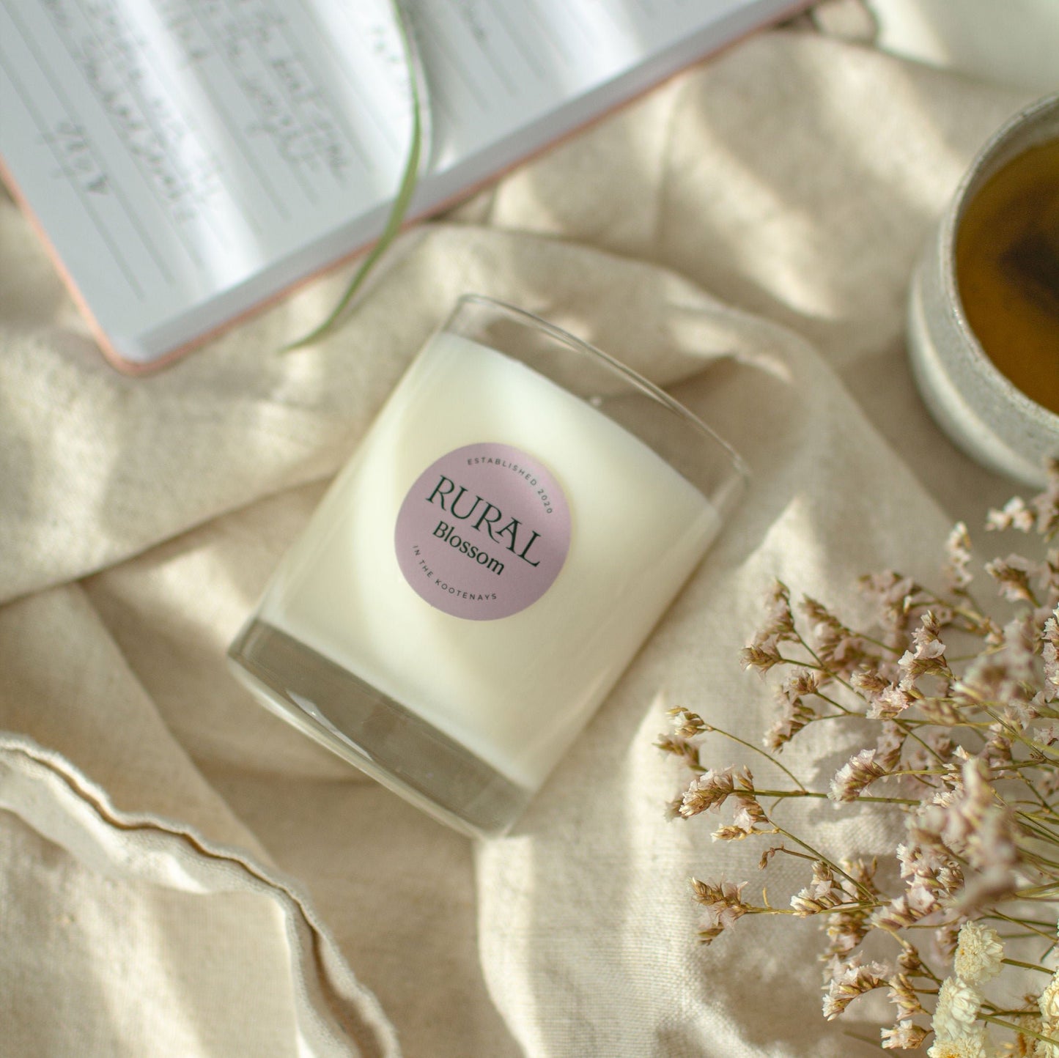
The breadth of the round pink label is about 0.038 m.
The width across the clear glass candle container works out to 0.074 m.
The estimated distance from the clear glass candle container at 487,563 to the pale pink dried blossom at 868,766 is 0.087 m.
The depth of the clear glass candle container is 0.303 m.
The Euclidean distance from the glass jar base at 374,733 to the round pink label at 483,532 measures 0.050 m.
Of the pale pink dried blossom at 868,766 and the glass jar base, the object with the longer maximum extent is the glass jar base.
